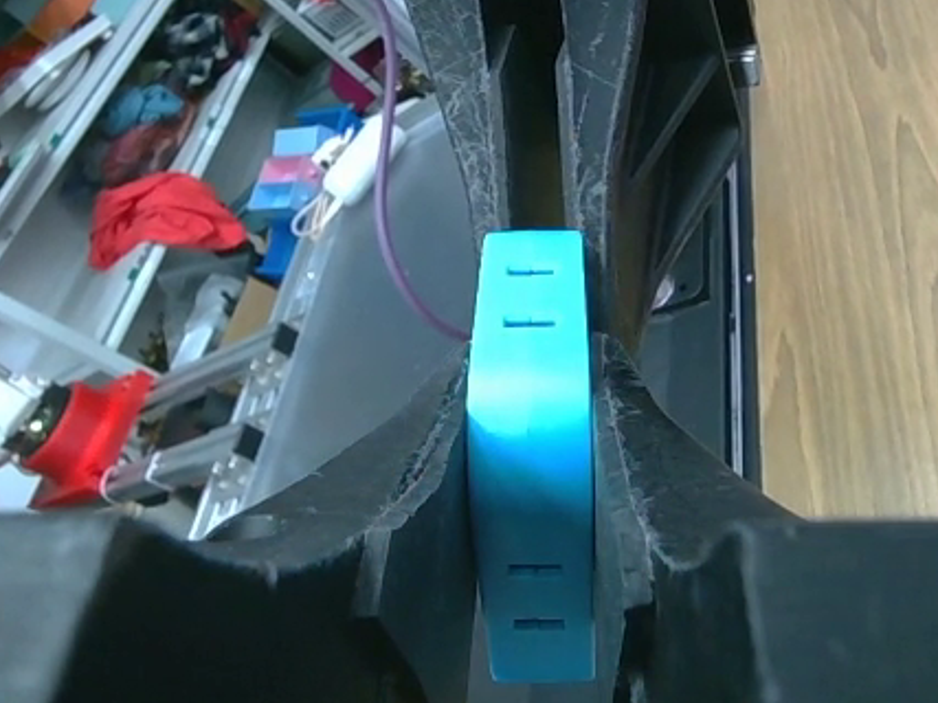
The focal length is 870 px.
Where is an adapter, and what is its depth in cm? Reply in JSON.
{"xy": [534, 521], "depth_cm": 11.3}
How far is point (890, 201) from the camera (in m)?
0.508
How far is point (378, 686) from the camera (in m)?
0.062
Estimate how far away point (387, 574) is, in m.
0.062
